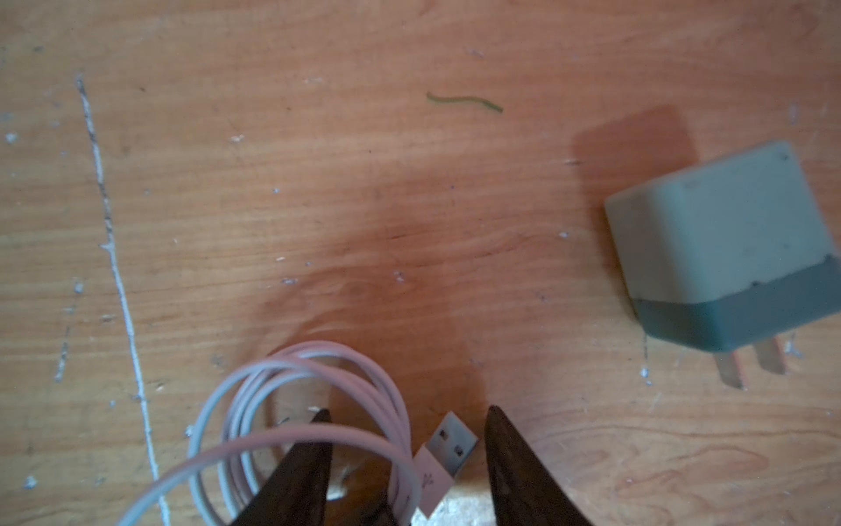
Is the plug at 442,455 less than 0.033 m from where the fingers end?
Yes.

